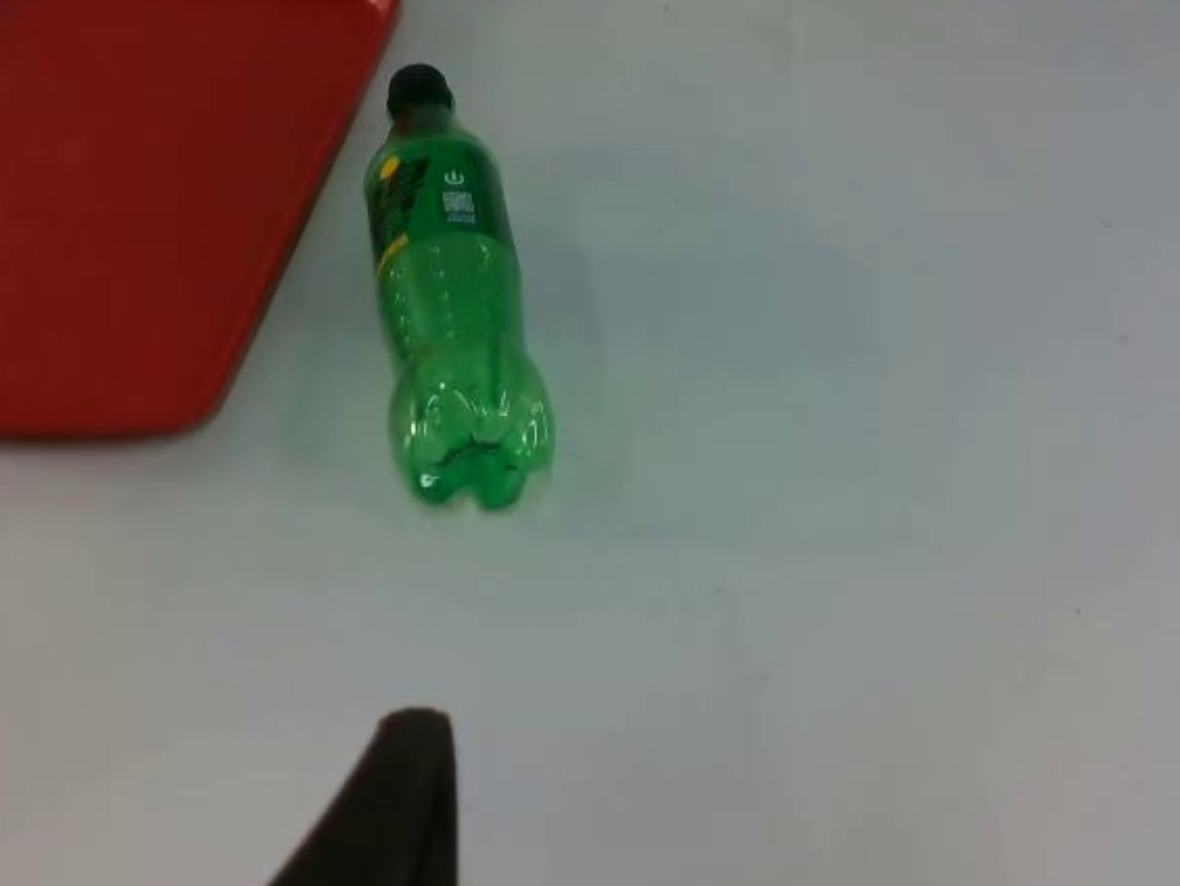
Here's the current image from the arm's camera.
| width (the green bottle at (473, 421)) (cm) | 5.6 |
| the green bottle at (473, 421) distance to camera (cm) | 45.7 |
